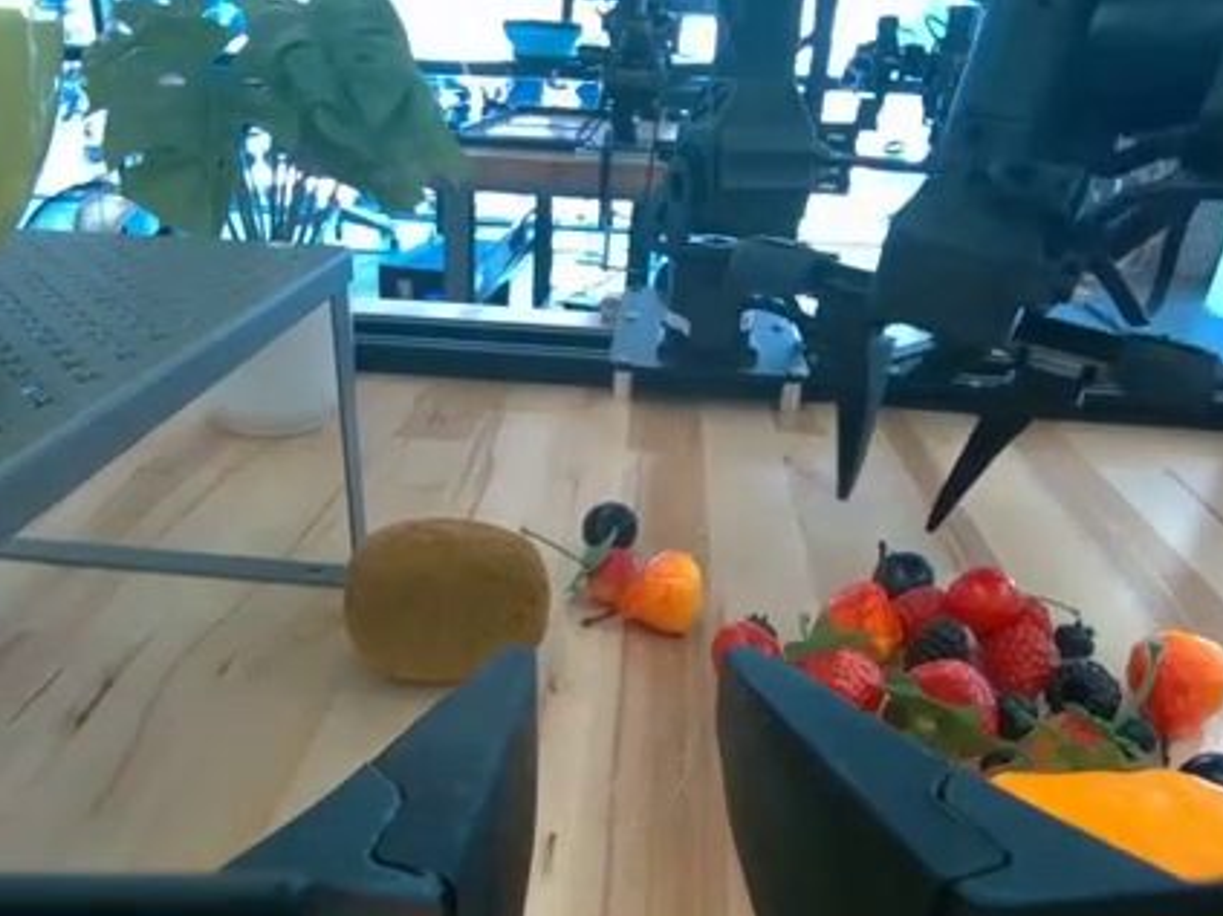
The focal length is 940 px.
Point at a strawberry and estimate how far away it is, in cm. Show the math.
Location: (1019, 648)
Endpoints: (1004, 627), (1042, 688)
Apparent size = sqrt((1042 - 1004)^2 + (688 - 627)^2) = 72 px
Physical size ≈ 2.4 cm
Distance = focal length * physical size / apparent size = 940 * 2.4 / 72 = 31.3 cm
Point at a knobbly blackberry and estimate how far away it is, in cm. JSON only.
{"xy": [1082, 686], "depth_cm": 31.7}
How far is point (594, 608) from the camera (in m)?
0.38
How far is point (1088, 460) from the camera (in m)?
0.53
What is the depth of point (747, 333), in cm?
60.3
